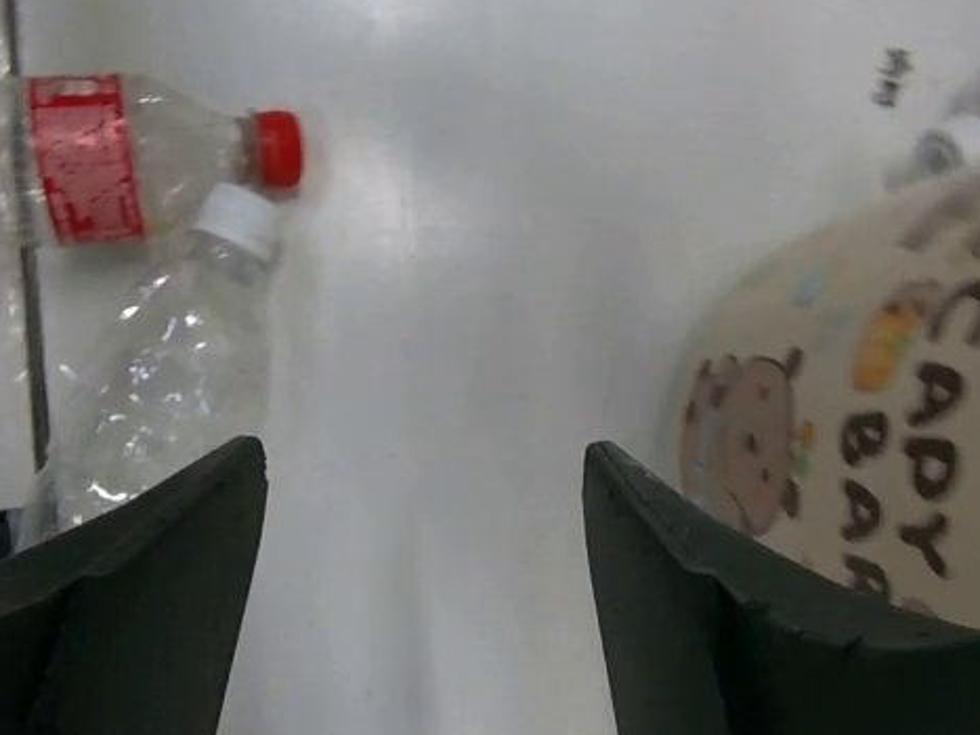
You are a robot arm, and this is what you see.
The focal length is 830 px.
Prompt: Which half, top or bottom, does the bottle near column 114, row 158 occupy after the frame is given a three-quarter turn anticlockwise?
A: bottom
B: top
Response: B

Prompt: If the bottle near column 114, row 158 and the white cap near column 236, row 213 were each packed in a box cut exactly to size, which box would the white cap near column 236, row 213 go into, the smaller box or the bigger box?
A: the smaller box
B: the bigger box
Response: A

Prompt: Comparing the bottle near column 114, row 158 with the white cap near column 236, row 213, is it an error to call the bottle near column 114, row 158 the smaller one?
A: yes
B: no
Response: A

